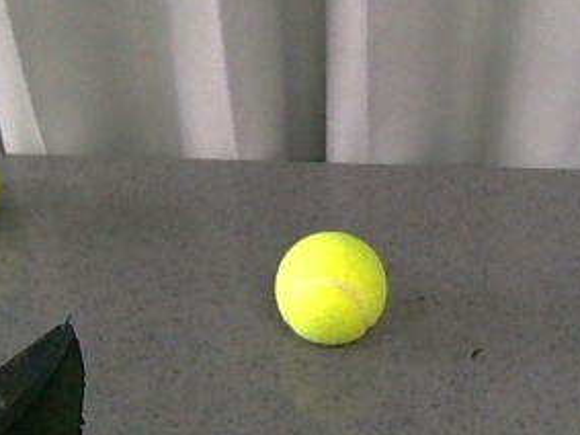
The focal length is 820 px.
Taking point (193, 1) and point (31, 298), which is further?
point (193, 1)

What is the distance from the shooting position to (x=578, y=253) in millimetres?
584

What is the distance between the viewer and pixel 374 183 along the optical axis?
681 mm

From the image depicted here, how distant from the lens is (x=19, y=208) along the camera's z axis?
26.25 inches

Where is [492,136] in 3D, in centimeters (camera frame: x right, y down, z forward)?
(17.9, -7.2, 70.8)

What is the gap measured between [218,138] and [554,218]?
0.29m

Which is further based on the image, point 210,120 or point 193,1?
point 210,120

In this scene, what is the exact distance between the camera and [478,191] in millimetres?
662

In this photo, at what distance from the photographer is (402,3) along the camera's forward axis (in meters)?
0.62

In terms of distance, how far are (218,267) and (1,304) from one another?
14.6cm

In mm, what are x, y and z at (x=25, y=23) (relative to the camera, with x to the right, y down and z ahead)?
(-212, -156, 661)

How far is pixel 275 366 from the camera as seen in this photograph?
501mm

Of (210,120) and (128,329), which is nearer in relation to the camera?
(128,329)

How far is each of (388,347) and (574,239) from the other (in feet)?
0.61

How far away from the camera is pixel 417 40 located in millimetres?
644

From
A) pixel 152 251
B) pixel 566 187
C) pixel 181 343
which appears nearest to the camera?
pixel 181 343

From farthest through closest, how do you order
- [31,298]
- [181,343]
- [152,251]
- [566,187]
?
[566,187], [152,251], [31,298], [181,343]

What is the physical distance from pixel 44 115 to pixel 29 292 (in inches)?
7.88

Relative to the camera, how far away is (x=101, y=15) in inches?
27.03

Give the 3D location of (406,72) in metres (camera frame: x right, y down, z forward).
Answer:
(0.096, -0.118, 0.657)

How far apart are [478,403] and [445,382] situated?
0.078ft

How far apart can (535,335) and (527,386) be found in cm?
4.8

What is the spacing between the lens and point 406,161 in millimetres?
710
